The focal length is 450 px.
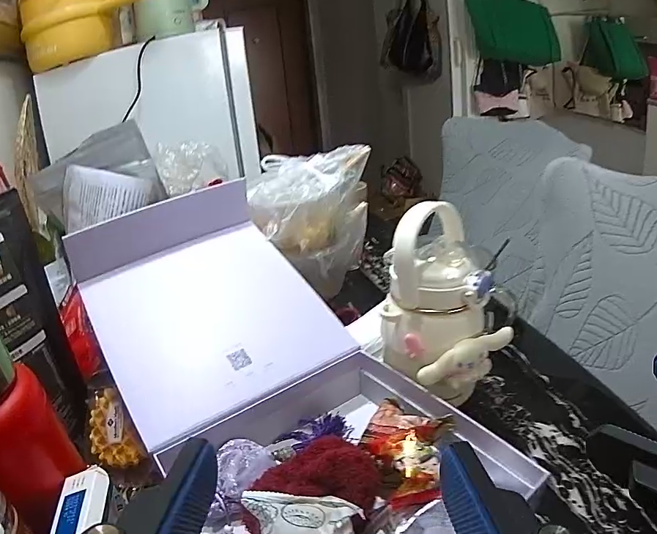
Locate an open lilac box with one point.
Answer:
(502, 464)

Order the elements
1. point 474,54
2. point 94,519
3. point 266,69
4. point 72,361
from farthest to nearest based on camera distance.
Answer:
point 266,69
point 474,54
point 72,361
point 94,519

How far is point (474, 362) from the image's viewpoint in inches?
14.41

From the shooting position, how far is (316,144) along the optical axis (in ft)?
13.241

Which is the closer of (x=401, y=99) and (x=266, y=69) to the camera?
(x=401, y=99)

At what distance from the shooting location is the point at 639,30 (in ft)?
6.127

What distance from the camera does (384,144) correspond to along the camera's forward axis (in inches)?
118.77

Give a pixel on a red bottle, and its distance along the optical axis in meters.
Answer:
[12, 420], 0.244 meters

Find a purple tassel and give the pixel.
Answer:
(319,425)

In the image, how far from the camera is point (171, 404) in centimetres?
35.5

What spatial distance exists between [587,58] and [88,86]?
7.766 feet

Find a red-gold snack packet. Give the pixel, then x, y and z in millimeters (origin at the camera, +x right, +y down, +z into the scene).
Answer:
(411, 442), at (59, 123, 296)

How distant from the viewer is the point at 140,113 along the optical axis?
0.939 metres

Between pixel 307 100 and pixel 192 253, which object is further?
pixel 307 100

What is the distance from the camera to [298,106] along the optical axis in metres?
3.852

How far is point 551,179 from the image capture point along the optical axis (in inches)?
23.21

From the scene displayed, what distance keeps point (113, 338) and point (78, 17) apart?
81.0 cm

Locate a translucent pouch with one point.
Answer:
(235, 461)

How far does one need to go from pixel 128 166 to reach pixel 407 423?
0.498 meters

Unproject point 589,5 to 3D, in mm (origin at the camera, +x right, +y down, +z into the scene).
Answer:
(1449, -1538, 1912)

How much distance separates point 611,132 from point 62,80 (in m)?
2.350

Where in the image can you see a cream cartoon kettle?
(433, 303)

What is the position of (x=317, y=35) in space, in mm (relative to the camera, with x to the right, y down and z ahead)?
(-90, -2043, 3581)
